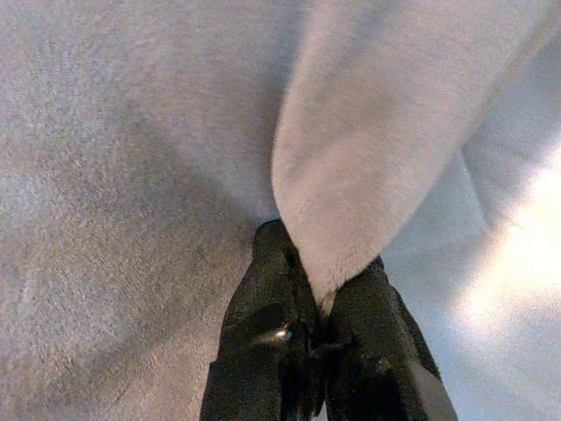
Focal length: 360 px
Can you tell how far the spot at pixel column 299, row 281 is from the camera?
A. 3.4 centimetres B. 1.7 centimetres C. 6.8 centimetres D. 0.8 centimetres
C. 6.8 centimetres
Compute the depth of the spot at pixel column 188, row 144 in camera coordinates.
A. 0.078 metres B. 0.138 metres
A. 0.078 metres
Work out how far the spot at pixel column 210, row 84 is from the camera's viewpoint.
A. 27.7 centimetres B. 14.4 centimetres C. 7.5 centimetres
C. 7.5 centimetres
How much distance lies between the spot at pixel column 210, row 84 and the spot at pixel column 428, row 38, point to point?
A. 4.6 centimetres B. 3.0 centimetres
A. 4.6 centimetres
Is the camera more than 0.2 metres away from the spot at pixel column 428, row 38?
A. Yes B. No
B. No
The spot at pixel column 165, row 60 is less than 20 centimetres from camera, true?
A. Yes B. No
A. Yes
